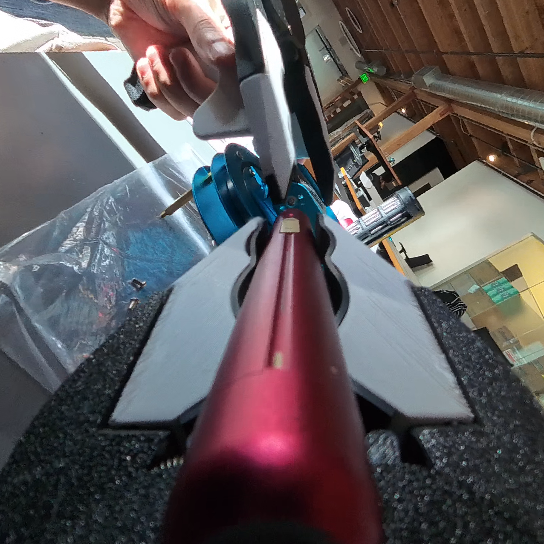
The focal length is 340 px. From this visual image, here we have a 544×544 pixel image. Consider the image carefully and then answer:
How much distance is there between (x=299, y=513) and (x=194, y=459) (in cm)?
1.5

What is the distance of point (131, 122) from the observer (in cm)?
30.3

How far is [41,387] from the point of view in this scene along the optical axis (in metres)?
0.138

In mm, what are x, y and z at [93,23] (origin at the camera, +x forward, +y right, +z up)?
(721, -368, 520)

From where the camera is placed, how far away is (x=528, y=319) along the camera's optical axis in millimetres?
4203

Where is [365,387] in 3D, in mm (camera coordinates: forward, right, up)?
(68, 19, -23)

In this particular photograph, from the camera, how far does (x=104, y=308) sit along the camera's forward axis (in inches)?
7.00

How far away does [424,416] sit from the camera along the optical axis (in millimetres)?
63

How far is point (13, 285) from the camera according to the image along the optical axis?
14.8cm

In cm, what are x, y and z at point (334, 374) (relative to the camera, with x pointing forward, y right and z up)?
(5.9, 1.1, -1.7)

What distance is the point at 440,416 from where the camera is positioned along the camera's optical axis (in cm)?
6.3

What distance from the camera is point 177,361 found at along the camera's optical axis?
76mm

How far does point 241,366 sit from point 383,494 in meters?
0.028

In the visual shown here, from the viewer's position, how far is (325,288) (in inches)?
3.63

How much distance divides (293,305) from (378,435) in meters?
0.029
